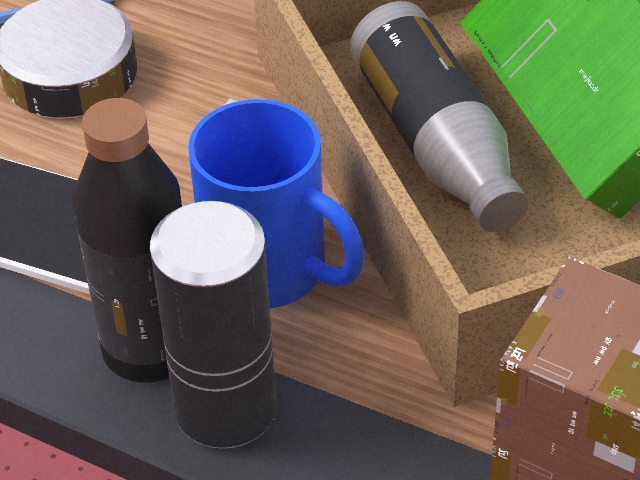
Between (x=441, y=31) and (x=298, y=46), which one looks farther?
(x=441, y=31)

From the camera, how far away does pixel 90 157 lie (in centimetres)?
77.4

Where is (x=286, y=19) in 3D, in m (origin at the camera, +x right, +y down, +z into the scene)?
(-0.019, -0.128, 0.950)

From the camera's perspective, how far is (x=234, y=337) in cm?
77.0

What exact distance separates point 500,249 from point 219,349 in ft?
0.704

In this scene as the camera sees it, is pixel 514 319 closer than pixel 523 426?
No

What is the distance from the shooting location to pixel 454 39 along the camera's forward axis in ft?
3.425

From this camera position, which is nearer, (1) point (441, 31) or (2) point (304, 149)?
(2) point (304, 149)

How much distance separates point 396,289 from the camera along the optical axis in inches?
35.04

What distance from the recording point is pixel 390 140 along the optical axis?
98.2 cm

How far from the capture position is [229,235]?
0.754 meters

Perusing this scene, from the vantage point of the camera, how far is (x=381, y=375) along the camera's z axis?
2.839 feet

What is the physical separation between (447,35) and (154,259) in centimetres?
36.4

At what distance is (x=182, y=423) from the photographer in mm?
832

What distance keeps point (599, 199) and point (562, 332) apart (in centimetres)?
24.2

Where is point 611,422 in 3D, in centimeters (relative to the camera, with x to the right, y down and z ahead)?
(11.9, 7.4, 66.5)

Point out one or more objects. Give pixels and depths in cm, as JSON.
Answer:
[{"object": "mug", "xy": [281, 208], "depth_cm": 84.5}]

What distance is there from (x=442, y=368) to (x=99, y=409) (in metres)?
0.180
